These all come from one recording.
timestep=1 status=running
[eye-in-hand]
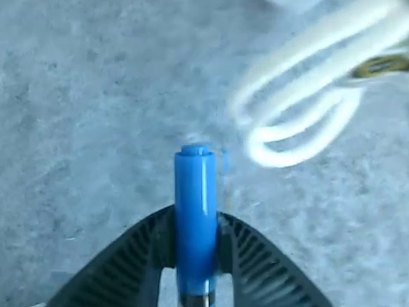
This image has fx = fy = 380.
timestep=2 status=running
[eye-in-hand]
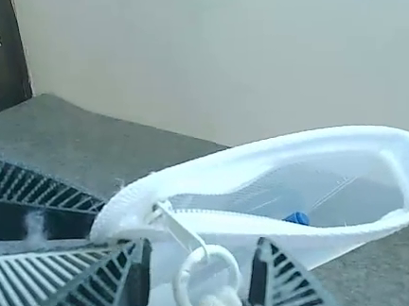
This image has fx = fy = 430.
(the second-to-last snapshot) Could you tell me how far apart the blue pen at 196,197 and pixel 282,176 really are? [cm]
8.9 centimeters.

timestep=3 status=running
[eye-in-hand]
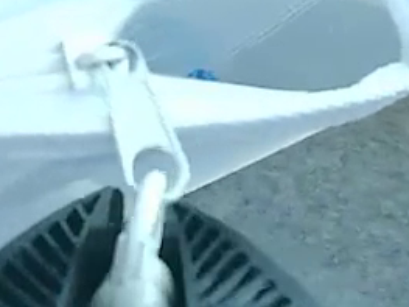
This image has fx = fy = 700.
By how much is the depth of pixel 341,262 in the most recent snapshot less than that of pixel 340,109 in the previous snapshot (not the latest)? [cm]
16.7 centimeters.

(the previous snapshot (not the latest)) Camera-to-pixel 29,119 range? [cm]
62.8 centimeters.

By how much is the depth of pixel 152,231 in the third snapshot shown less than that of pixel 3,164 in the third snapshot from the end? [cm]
5.1 centimeters.

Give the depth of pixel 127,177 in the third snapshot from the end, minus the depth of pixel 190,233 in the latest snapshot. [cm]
5.8 centimeters.

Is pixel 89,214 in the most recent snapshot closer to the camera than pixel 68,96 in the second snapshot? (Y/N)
Y.

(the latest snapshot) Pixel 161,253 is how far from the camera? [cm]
11.7 centimeters.

